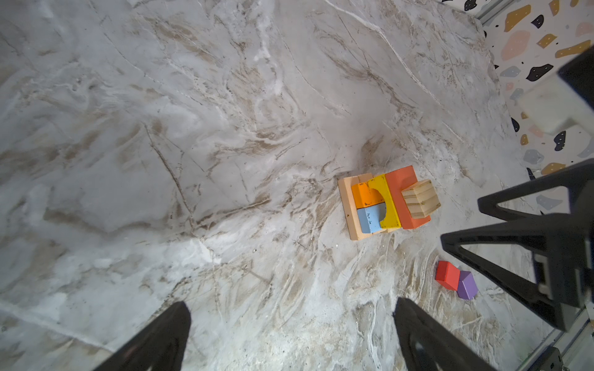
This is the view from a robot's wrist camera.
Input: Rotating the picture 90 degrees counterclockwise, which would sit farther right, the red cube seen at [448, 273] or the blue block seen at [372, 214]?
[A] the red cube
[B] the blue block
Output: A
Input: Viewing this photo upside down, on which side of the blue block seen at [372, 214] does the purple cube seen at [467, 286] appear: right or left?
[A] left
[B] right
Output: A
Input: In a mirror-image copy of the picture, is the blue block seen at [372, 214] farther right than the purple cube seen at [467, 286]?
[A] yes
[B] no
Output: A
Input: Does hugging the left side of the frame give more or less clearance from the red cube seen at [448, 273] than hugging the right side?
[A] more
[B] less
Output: A
